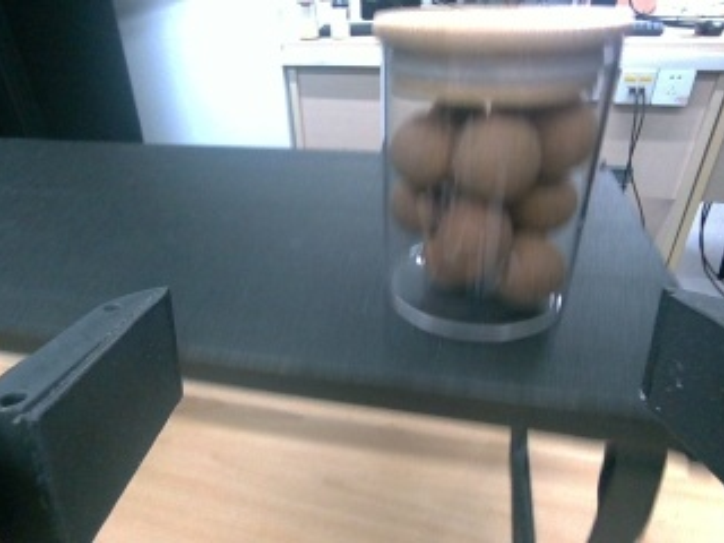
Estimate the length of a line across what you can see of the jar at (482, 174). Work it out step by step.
Physical span ~ 6.8 cm
Endpoints: (385, 174), (596, 174)
Apparent span = 596 - 385 = 211 px
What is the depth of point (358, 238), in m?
0.235
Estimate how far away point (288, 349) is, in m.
0.168
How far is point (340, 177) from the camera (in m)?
0.305
